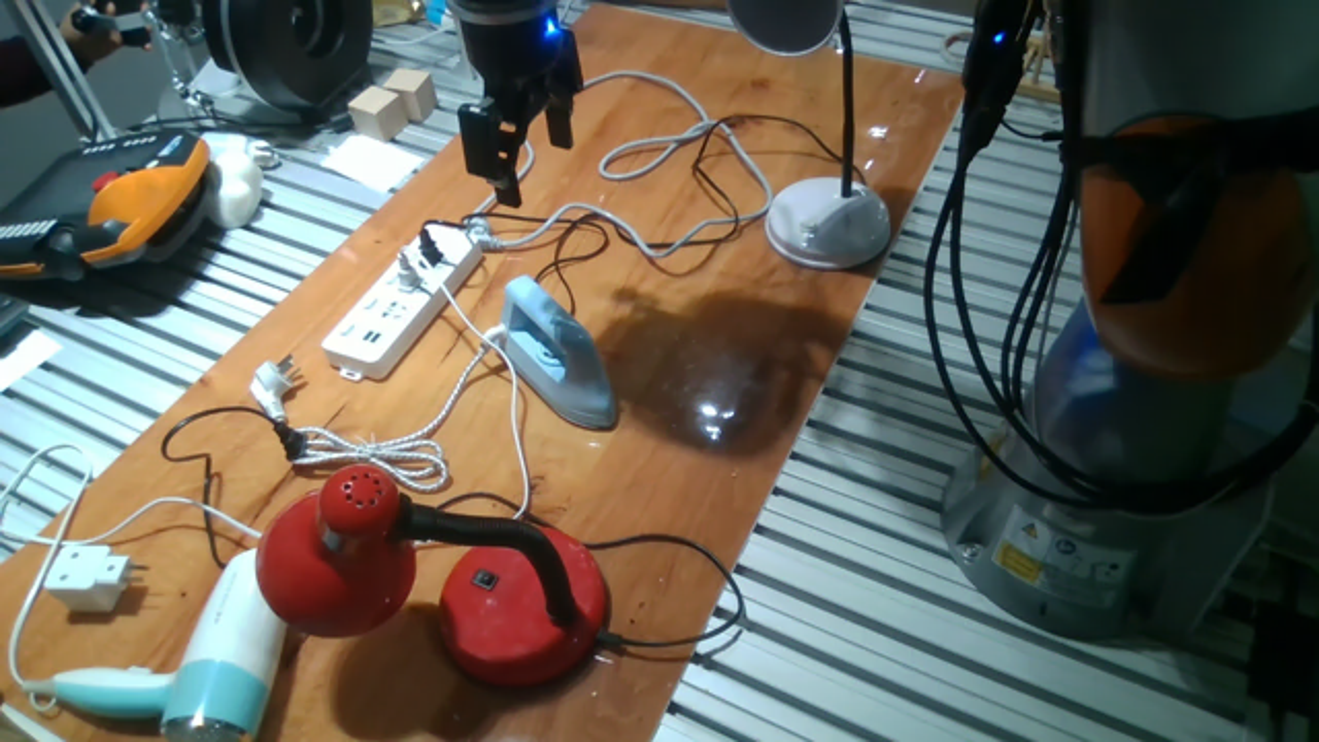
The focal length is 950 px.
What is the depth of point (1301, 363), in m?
0.51
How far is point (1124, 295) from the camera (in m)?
0.51
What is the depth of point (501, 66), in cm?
72.1
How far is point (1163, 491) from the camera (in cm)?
65.2
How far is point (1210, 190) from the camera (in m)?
0.47
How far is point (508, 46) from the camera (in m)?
0.71
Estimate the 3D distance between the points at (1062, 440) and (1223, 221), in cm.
23.9
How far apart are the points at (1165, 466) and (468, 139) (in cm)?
56.0
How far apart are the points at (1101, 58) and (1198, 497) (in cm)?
33.6
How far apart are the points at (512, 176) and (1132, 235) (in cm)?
47.7
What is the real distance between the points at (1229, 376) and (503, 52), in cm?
52.7
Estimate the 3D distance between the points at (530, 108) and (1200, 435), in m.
0.55
